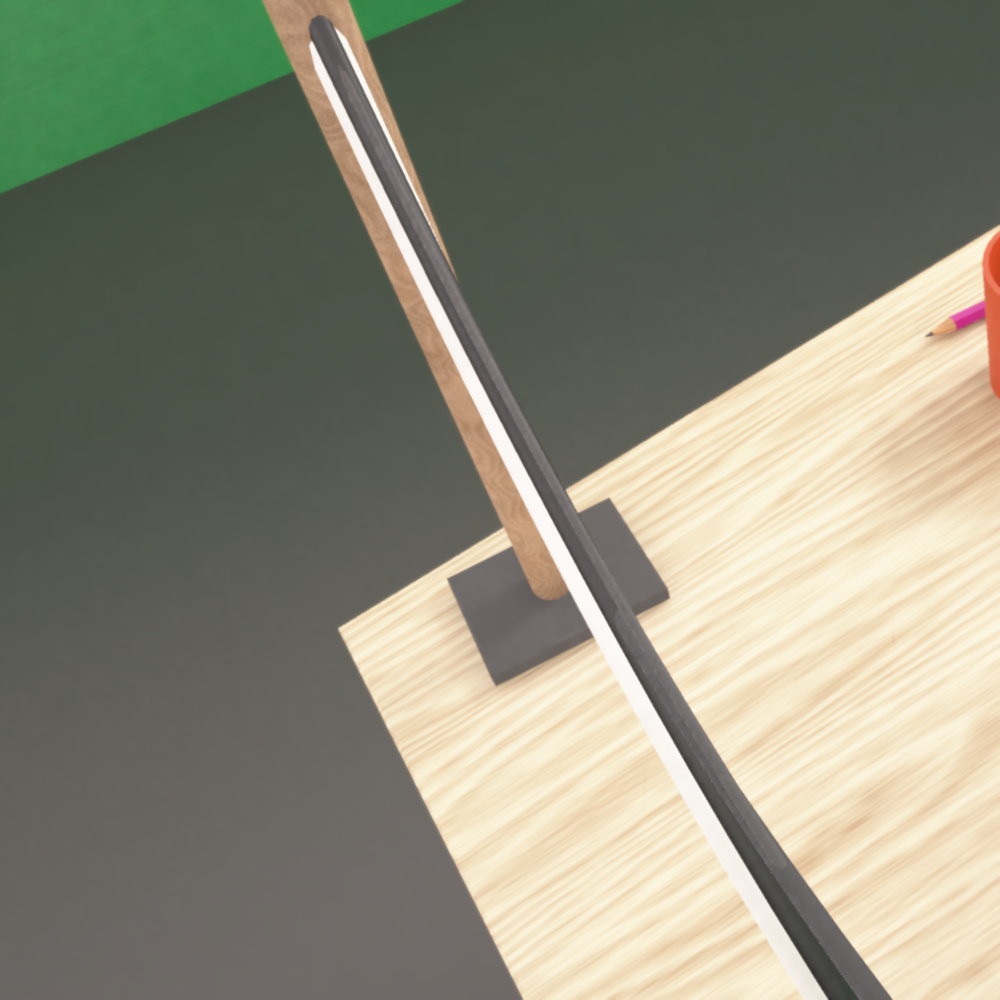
Camera distance of the point at (677,712)?
Answer: ~0.25 m
Camera distance of the point at (473,540)?
Answer: ~1.63 m
Camera distance of the point at (500,810)?
Answer: ~0.52 m
Camera distance of the point at (414,161)?
Answer: ~2.34 m
Camera distance of the point at (695,759)?
Answer: ~0.26 m
Camera distance of the point at (74,16)?
Answer: ~2.53 m
distance from the point at (414,161) to the point at (500,810)?
Answer: ~2.07 m
